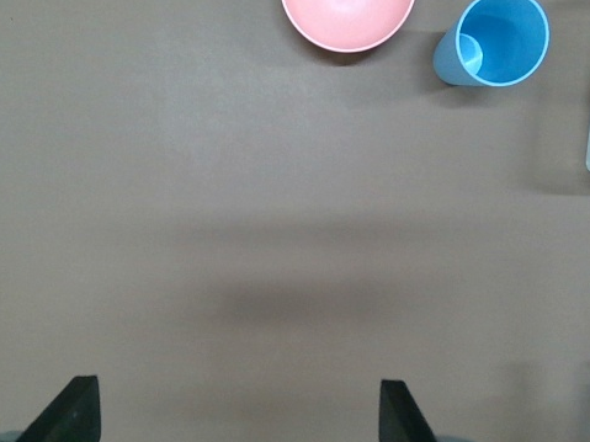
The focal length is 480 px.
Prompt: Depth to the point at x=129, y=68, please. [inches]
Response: Around 20.3 inches.

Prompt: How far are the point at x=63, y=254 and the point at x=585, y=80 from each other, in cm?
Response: Close to 62.5 centimetres.

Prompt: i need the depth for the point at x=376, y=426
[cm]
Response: 59.5 centimetres.

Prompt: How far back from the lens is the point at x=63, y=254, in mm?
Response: Roughly 545 millimetres from the viewpoint.

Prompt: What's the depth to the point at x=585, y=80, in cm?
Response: Somewhere near 53.8 centimetres.

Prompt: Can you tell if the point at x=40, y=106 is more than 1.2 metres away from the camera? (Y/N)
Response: N

